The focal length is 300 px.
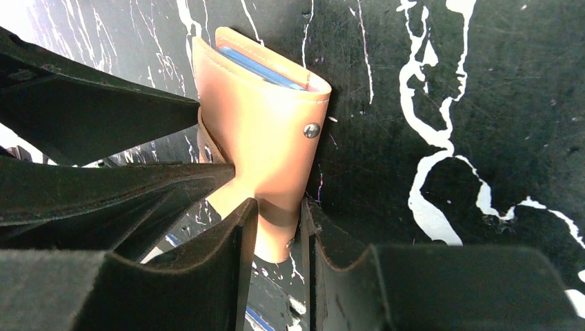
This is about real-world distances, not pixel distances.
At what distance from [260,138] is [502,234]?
0.092 meters

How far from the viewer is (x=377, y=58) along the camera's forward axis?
0.320ft

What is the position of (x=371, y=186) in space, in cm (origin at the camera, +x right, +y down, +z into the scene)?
(3.1, 0.7, 12.0)

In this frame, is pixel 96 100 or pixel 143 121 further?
pixel 143 121

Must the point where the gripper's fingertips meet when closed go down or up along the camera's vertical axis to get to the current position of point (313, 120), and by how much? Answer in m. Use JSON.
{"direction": "up", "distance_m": 0.036}

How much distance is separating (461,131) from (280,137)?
0.063 metres

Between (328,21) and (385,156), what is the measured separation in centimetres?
5.3

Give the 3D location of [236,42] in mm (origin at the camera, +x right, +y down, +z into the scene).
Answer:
(-26, -58, 138)

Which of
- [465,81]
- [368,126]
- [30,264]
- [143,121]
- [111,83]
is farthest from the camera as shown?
[143,121]

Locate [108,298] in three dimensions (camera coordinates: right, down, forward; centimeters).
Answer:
(-2.1, 1.5, 3.4)

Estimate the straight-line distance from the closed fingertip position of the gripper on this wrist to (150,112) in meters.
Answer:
0.079

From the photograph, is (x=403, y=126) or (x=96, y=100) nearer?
(x=403, y=126)

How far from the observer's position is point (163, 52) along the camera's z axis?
0.197 meters

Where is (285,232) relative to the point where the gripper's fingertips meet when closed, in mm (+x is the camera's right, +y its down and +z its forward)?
(4, 15, 7)

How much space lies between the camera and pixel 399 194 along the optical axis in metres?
0.112

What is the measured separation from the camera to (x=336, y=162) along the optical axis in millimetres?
128

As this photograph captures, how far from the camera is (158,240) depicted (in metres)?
0.144

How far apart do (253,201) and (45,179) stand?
75mm

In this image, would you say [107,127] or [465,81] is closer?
[465,81]

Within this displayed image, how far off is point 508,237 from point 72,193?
0.431ft

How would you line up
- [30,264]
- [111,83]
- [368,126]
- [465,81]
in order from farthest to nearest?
[111,83], [368,126], [465,81], [30,264]

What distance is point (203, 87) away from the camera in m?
0.144

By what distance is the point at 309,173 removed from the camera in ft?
0.450

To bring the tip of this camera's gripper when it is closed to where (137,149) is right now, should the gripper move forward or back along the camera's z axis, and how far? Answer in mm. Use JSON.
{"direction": "forward", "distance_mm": 170}

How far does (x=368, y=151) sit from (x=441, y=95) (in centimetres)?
3.4

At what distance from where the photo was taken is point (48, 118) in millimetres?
125

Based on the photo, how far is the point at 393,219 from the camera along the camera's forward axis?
0.389ft
